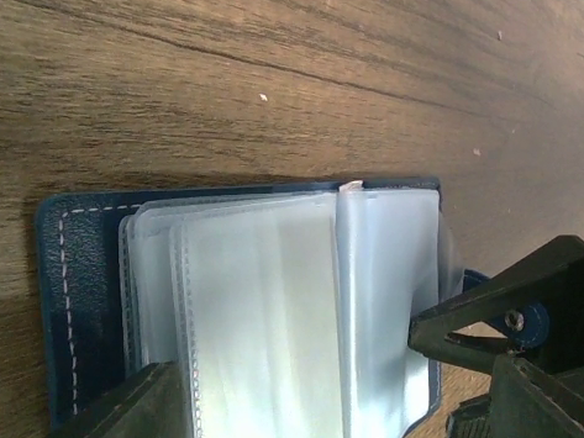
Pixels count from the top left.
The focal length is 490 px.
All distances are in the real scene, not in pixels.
- Distance between the spot at pixel <298, 142> and the spot at pixel <326, 268> please
- 1.5 inches
- What's the depth of the spot at pixel <63, 95> in this frame?
- 3.8 inches
- Which lies at the greater depth: the spot at pixel <577, 354> or the spot at pixel <72, 101>?
- the spot at pixel <577, 354>
- Estimate the distance from the camera to the spot at pixel <278, 328>.
- 4.8 inches
